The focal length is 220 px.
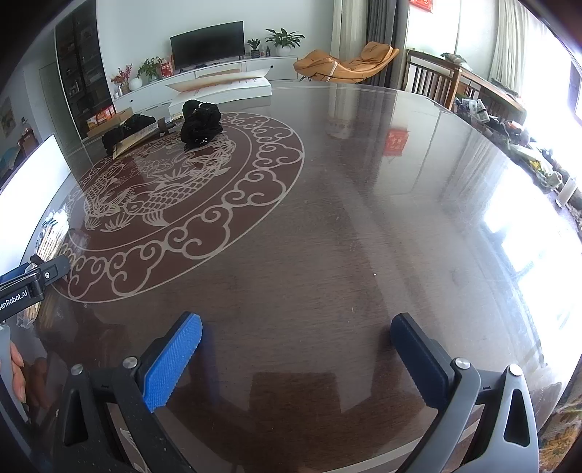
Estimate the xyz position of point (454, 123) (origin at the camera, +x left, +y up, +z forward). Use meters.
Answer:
(-0.366, 0.289, 0.353)

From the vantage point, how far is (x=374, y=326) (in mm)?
115

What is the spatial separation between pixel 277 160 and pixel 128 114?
3.099 meters

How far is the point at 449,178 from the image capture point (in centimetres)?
20.7

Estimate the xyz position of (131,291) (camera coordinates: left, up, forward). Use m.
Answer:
(0.114, -0.029, 0.125)

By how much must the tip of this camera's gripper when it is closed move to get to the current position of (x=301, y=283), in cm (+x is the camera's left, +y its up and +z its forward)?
(-0.3, 1.7, 0.3)

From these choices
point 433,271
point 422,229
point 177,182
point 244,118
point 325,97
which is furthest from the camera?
point 325,97

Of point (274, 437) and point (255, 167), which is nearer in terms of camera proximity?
point (274, 437)

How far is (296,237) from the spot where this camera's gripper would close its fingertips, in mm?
50

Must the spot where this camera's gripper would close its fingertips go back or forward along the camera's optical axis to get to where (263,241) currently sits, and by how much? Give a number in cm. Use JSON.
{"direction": "forward", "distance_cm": 2.1}

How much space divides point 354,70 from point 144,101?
97.48 inches

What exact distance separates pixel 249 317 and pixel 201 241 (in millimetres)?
68

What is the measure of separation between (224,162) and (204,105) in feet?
0.448

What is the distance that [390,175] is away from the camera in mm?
200

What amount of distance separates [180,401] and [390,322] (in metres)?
0.126

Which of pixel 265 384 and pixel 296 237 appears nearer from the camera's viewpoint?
pixel 265 384

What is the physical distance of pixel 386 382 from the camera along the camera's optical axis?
3.77 inches

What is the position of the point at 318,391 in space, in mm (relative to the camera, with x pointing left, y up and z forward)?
(-12, -71, 95)

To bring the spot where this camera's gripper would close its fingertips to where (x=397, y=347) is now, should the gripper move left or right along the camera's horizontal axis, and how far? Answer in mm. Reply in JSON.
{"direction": "right", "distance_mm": 53}

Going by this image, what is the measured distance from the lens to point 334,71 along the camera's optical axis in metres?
1.384

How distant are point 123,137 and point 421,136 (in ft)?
1.597

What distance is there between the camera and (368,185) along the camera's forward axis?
18.9 centimetres

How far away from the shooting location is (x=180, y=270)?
0.448ft

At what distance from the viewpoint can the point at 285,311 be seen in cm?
12.2

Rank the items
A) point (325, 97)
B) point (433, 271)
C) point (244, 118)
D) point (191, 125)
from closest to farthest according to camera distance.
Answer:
point (433, 271), point (191, 125), point (244, 118), point (325, 97)

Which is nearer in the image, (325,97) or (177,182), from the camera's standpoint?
(177,182)

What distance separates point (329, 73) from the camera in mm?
1417
